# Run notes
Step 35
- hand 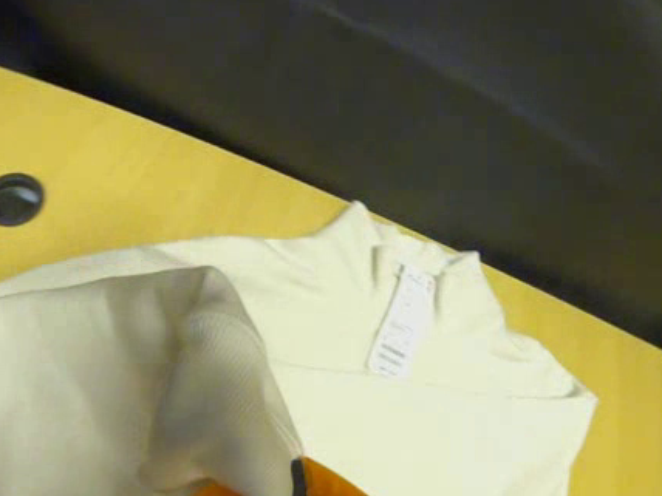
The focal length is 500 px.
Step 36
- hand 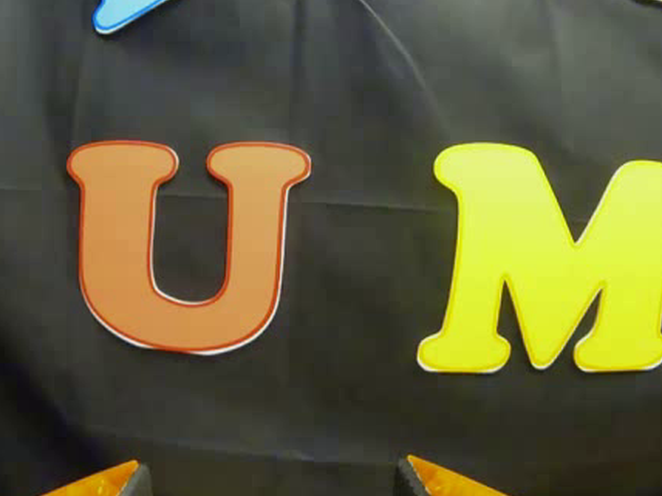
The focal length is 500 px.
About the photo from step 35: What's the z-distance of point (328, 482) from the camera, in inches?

approx. 4.9 in

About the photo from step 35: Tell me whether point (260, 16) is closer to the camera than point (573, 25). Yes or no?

no

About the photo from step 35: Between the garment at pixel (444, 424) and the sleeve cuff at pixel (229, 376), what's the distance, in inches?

approx. 10.2 in

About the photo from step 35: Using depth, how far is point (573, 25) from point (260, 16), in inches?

approx. 8.3 in

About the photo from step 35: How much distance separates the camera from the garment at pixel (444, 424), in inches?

approx. 13.7 in

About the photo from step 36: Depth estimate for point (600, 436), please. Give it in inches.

approx. 23.7 in

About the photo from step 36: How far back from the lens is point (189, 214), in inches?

approx. 24.0 in

